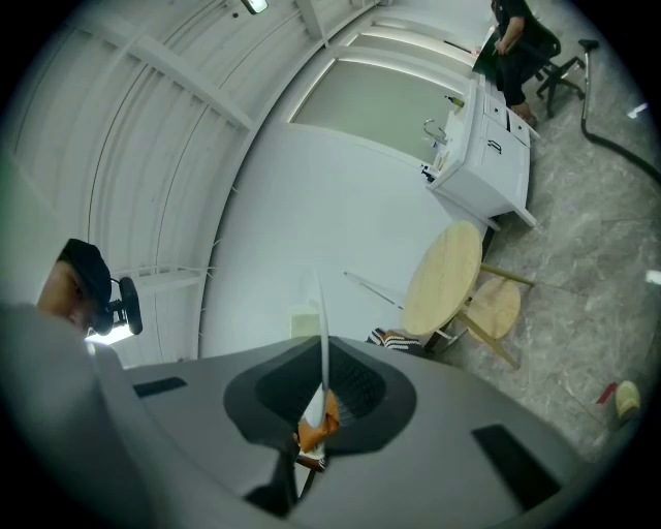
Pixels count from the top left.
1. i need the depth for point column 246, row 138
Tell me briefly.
Maybe 4 feet.
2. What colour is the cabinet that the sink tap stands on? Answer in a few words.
White
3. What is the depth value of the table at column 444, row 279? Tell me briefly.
Roughly 2 feet from the viewpoint.
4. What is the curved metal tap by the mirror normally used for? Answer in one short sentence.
It is used to supply running water to a sink.
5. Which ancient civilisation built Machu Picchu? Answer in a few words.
The Inca
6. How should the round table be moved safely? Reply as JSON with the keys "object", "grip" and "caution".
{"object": "round table", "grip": "hold it firmly by the legs or the underside of the top", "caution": "keep it level and avoid knocking the nearby furniture"}
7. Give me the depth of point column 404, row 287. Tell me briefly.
Looks like 4 feet.
